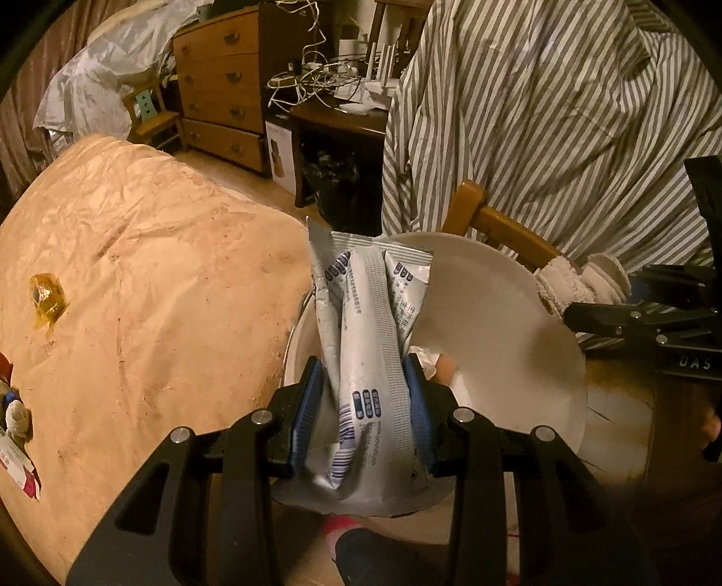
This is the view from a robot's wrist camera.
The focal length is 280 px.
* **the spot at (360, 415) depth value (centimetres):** 8.7
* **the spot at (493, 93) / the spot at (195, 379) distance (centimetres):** 67.8
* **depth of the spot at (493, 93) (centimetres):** 41.7
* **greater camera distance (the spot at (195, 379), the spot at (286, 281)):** spot at (286, 281)
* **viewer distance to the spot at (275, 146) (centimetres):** 97.1
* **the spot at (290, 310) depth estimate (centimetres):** 22.1
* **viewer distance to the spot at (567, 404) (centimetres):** 18.4
